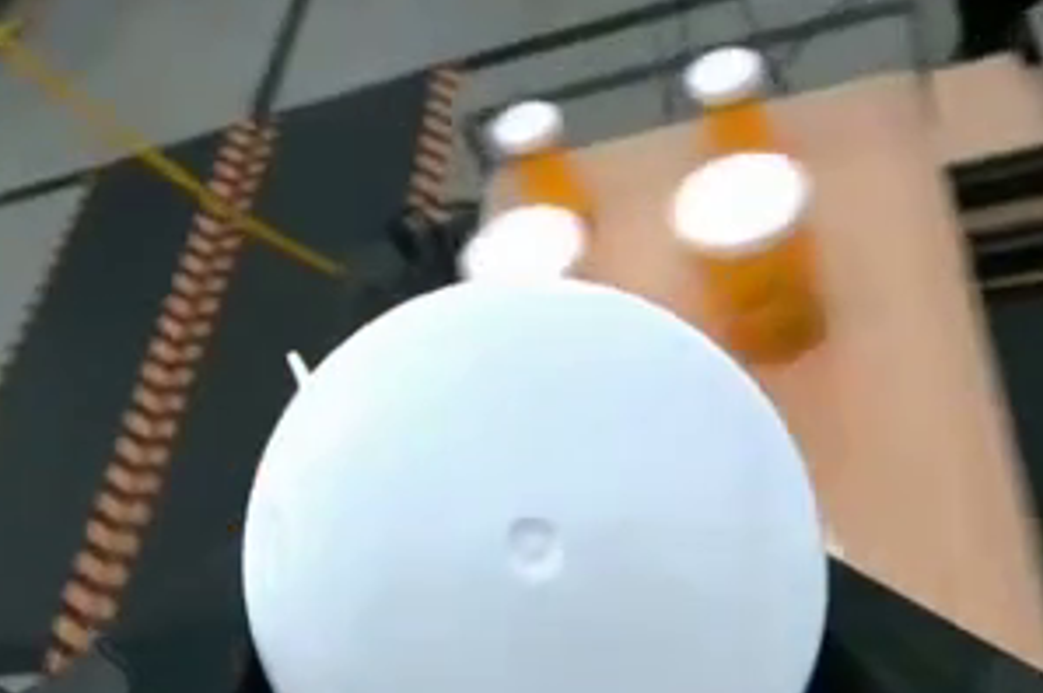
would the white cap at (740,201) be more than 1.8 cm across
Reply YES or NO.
YES
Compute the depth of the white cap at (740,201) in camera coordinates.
The depth is 38 cm.
